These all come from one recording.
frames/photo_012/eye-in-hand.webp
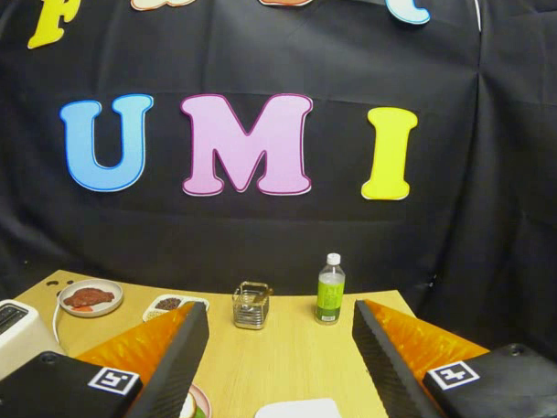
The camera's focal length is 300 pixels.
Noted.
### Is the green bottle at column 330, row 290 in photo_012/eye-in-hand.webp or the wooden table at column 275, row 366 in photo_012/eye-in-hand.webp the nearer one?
wooden table

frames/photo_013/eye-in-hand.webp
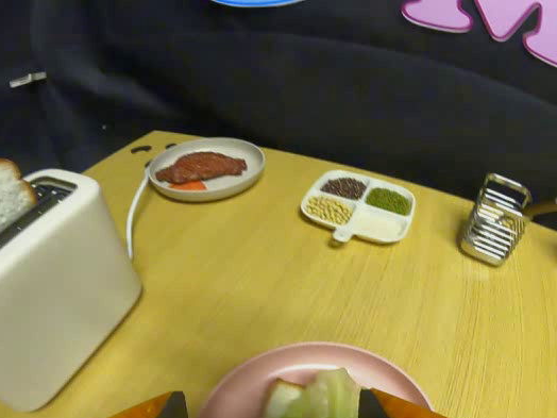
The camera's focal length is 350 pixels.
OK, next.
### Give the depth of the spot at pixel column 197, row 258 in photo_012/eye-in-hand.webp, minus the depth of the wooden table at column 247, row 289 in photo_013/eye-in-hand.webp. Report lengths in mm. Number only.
509

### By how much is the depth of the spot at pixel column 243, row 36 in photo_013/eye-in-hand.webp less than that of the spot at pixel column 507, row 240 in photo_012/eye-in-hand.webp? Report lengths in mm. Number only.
102

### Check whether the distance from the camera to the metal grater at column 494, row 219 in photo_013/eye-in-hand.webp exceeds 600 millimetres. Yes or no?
no

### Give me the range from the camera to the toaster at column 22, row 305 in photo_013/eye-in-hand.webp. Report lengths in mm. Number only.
210

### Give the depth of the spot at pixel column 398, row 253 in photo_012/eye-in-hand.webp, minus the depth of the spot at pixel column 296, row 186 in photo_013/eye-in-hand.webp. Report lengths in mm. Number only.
326

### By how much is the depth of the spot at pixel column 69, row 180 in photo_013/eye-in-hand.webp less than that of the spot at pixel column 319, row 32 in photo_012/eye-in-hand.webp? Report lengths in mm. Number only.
442

